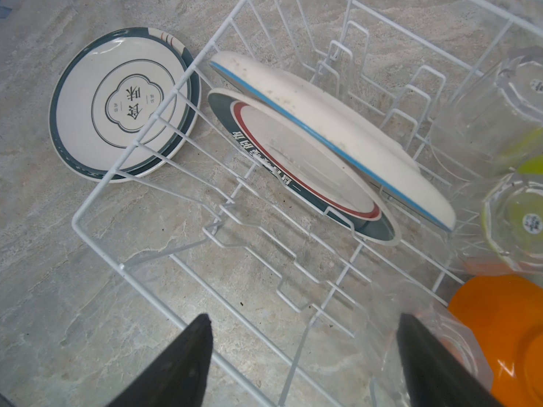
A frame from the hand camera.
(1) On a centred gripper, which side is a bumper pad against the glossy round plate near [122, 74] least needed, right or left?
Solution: right
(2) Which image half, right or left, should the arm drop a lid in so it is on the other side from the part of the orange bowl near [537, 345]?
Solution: left
